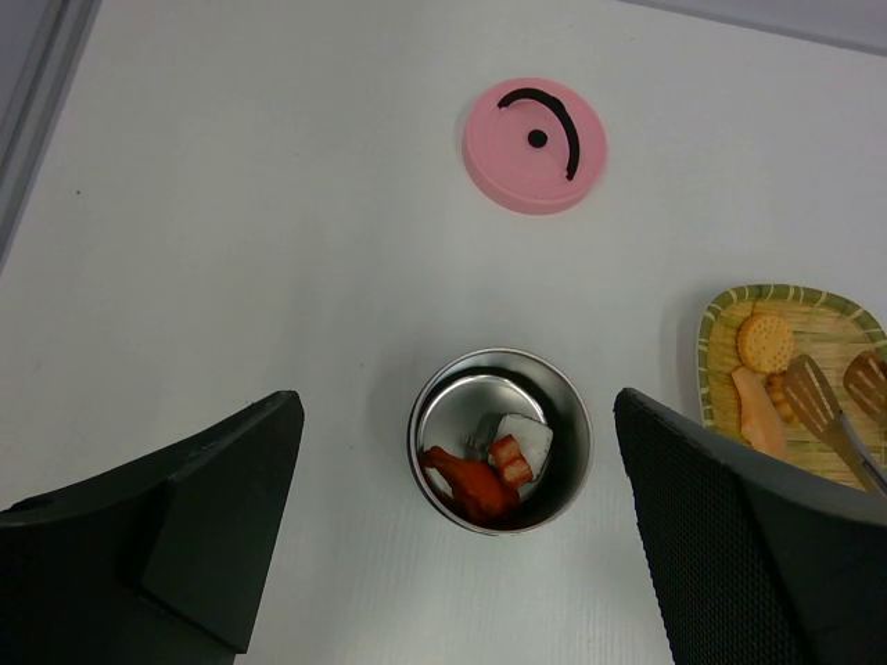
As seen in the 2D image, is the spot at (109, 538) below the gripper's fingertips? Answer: Yes.
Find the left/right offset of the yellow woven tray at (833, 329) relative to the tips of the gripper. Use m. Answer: 0.310 m right to line up with the yellow woven tray at (833, 329).
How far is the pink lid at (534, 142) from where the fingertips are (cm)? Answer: Around 35.9 cm, I'd say.
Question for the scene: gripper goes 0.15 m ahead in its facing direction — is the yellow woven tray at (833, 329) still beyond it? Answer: Yes.
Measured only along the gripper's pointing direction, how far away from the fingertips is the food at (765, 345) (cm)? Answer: Around 18.8 cm to go.
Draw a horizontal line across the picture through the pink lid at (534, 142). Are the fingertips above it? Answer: No.
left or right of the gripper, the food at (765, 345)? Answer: right
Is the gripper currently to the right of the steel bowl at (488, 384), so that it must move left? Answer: No.
